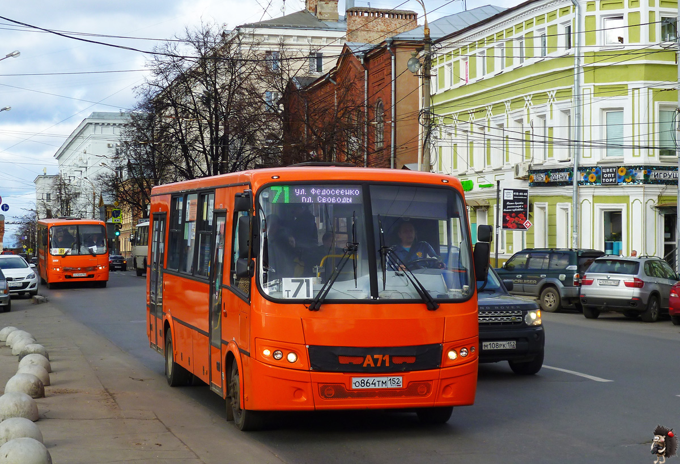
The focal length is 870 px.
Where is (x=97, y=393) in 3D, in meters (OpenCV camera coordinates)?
(-3.02, 2.01, 10.80)

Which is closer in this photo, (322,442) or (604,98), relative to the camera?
(322,442)

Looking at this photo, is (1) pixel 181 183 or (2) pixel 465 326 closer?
(2) pixel 465 326

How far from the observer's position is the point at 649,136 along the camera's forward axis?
3491 cm

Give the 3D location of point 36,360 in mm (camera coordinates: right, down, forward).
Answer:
(-3955, 1669, 11289)

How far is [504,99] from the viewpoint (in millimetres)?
41000

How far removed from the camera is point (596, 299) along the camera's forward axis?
23.2m

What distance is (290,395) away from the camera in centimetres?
763

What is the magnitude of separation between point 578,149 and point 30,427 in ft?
106

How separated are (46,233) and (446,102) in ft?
71.6

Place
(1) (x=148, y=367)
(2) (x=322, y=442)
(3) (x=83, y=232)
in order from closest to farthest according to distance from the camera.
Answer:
(2) (x=322, y=442) → (1) (x=148, y=367) → (3) (x=83, y=232)

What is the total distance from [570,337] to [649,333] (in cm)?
310

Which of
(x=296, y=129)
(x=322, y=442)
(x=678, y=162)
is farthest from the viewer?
(x=296, y=129)

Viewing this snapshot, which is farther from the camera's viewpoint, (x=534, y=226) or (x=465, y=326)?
(x=534, y=226)

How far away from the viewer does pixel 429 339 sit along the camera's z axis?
7844 millimetres

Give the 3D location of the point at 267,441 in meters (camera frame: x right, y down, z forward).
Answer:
(-0.67, 1.93, 8.01)

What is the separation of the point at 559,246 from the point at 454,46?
13.5m

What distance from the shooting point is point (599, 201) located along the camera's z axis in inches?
1404

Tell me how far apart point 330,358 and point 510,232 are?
34.3 m

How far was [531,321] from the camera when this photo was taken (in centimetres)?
1202

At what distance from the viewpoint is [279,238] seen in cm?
795

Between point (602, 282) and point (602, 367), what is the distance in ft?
34.5

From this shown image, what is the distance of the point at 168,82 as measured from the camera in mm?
49562
